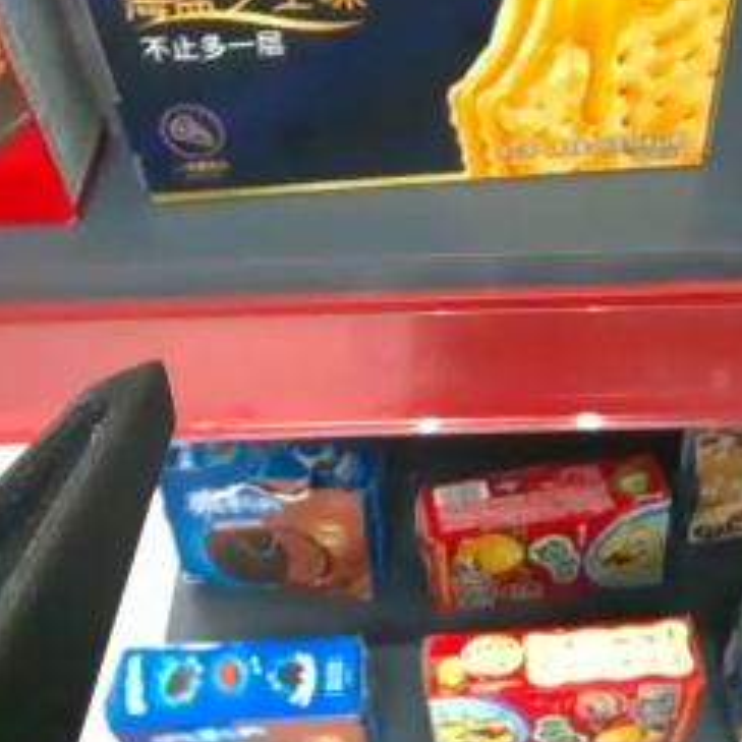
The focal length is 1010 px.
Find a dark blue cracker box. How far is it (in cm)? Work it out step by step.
Location: (230, 712)
Opposite edges: (111, 724), (367, 702)
Size in the image = sqrt((367 - 111)**2 + (724 - 702)**2) = 257 px
Physical size ~ 12.9 cm
Depth = focal length * physical size / size in the image = 1010 * 12.9 / 257 = 50.7 cm
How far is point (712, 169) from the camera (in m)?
0.28
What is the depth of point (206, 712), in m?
0.50
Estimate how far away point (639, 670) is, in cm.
51.4
